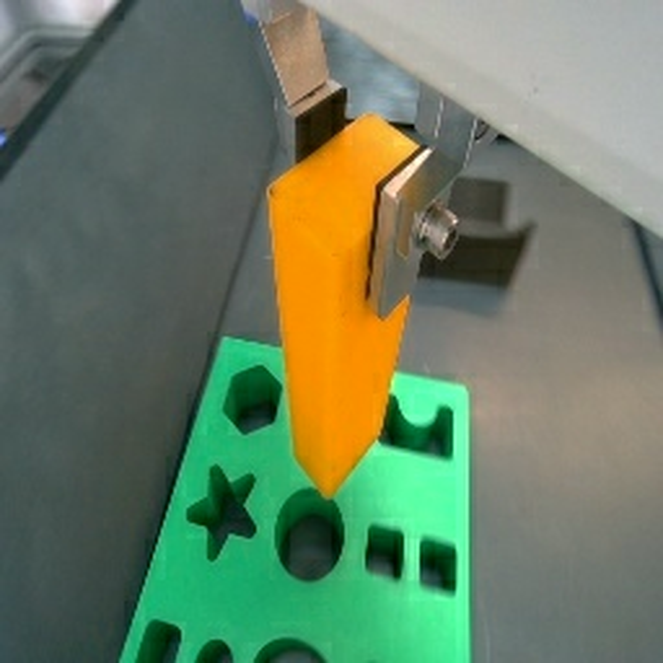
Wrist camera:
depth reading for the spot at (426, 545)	31 cm
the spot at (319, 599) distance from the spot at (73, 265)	29 cm
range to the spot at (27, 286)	32 cm
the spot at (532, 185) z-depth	56 cm
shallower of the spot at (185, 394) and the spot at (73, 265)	the spot at (73, 265)
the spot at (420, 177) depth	11 cm
